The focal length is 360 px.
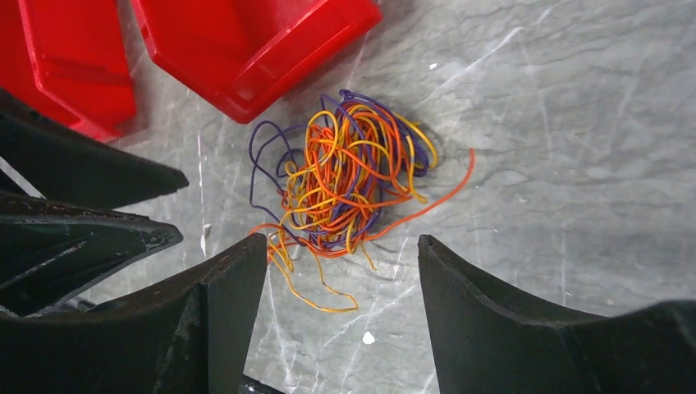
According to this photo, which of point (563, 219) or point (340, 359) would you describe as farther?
point (340, 359)

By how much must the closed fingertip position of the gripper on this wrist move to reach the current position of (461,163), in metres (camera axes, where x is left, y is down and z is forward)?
(-0.066, -0.037, 0.052)

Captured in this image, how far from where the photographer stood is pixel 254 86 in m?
0.22

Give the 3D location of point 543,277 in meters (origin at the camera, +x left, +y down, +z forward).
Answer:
(-0.100, 0.043, 0.186)

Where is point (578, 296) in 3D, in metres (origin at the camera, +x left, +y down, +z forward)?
(-0.114, 0.051, 0.179)

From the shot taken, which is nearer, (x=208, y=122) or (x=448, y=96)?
(x=448, y=96)

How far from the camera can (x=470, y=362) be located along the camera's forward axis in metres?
0.08

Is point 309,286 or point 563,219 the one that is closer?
point 563,219

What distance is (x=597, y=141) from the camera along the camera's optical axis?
6.60 inches

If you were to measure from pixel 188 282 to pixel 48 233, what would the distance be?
121mm

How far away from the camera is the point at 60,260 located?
0.17 metres

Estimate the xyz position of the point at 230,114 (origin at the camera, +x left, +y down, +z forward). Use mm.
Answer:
(83, -54, 238)

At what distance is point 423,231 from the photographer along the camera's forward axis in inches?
8.57

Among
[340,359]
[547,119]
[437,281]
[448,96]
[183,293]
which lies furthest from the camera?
[340,359]

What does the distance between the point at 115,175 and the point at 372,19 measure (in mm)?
174

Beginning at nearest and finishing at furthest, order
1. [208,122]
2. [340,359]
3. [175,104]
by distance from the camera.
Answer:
[340,359] → [208,122] → [175,104]

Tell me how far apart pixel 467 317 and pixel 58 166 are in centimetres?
22.9

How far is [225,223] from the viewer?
12.18 inches

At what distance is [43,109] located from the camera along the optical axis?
1.228ft

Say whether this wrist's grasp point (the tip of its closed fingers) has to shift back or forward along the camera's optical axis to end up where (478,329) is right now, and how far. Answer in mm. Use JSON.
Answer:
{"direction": "back", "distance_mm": 74}

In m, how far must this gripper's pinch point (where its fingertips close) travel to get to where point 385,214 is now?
0.08

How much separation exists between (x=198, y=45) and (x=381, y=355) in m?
0.24

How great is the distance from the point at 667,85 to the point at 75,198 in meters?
0.31

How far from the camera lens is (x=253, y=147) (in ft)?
0.93

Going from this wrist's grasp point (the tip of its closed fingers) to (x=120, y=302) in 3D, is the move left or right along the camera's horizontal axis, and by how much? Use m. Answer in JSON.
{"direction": "left", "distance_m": 0.046}

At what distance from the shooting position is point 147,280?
0.39m

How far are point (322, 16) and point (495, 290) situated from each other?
165mm
